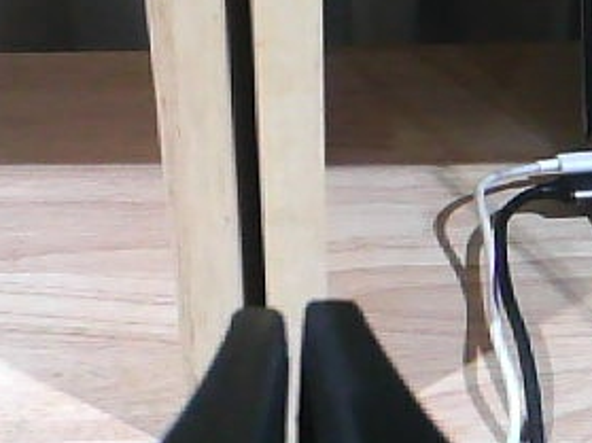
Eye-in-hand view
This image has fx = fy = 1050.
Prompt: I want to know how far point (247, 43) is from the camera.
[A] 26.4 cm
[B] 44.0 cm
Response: [A] 26.4 cm

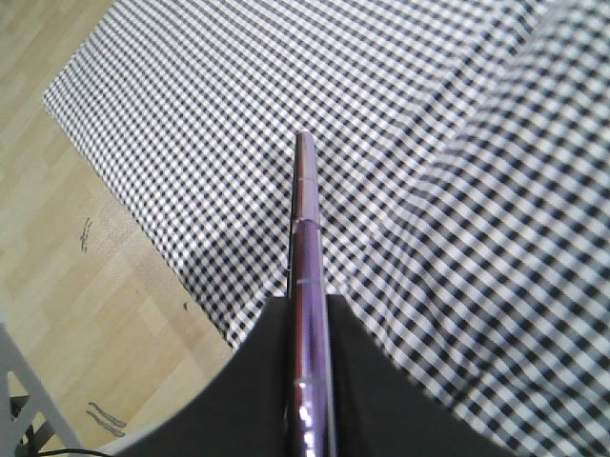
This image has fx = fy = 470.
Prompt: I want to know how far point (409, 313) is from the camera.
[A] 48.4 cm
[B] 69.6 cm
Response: [A] 48.4 cm

